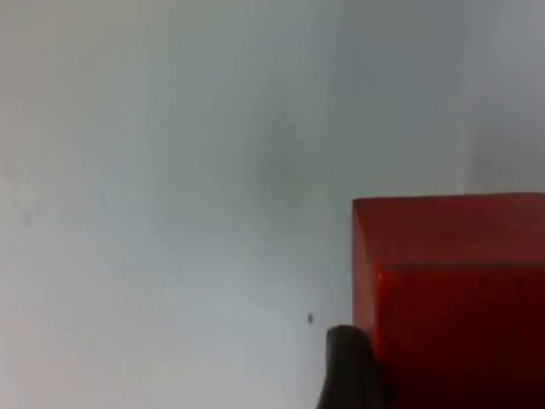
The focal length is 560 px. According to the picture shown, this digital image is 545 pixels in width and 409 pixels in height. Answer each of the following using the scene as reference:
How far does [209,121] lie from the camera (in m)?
0.206

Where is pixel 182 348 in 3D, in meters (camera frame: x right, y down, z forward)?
(-0.035, 0.056, 0.219)

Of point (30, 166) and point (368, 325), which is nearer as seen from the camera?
point (368, 325)

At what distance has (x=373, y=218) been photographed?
138 millimetres

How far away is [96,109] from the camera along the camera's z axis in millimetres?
206

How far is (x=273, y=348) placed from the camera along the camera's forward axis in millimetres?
218

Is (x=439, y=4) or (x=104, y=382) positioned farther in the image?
(x=104, y=382)

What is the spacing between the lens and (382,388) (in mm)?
85

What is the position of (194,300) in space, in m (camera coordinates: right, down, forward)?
(-0.030, 0.037, 0.216)

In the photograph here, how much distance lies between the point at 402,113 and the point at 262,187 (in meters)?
0.057

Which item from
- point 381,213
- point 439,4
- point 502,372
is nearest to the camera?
point 502,372

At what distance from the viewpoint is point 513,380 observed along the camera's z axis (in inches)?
4.09

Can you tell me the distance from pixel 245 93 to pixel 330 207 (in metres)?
0.052

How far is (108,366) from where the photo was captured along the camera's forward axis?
8.68 inches

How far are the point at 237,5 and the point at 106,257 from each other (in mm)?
104

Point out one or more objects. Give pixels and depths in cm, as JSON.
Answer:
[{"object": "red block", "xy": [464, 291], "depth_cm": 10.2}]

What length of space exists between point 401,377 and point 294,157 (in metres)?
0.114

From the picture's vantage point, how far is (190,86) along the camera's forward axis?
20.4 cm
